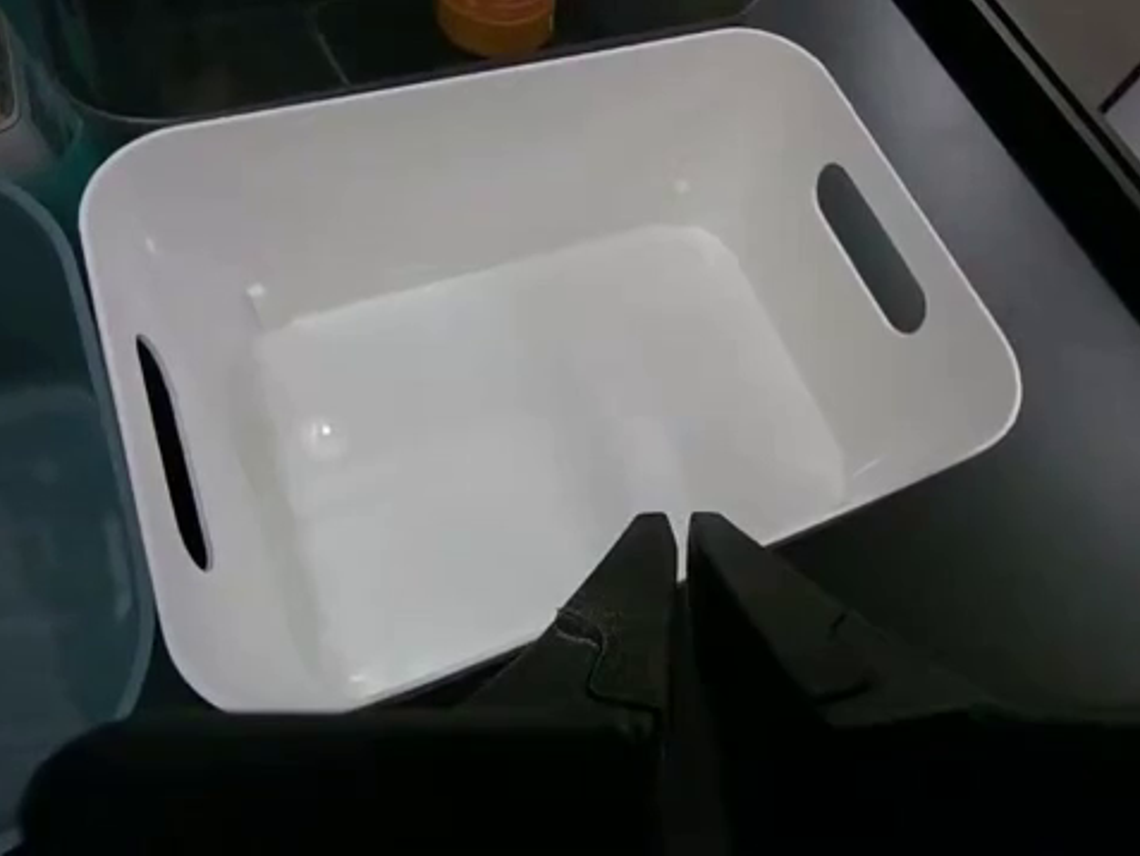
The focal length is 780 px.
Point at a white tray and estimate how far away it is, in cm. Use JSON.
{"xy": [488, 292], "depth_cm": 26.6}
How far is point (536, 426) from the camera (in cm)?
24.9
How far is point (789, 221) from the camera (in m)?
0.252
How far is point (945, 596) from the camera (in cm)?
25.2
